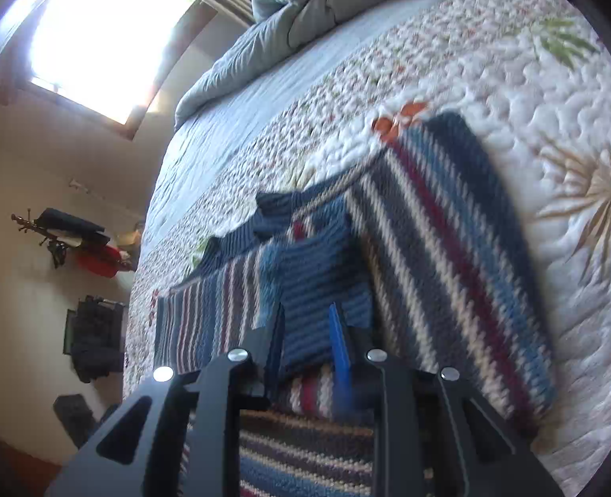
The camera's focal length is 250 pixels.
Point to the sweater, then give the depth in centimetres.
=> (454, 252), 11 centimetres
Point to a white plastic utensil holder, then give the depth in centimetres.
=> not in frame
